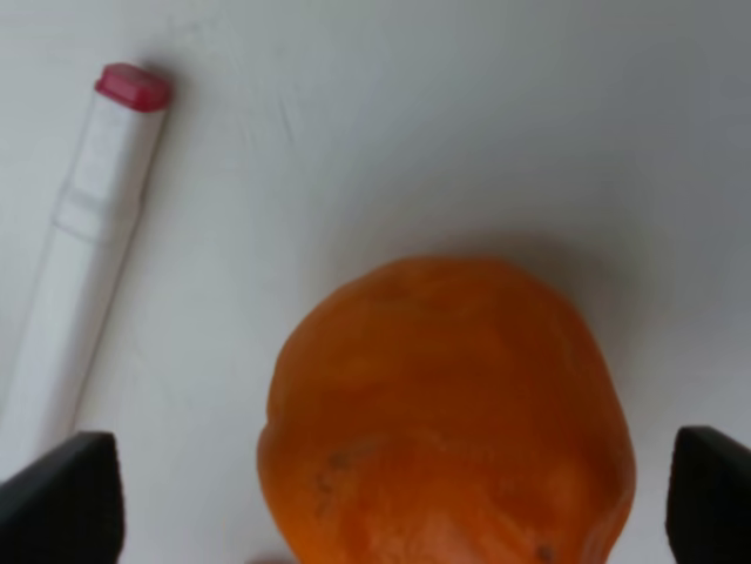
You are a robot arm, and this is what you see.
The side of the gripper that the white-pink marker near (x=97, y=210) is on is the left.
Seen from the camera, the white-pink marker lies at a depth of 16.3 cm.
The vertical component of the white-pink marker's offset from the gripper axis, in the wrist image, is 2.6 cm up.
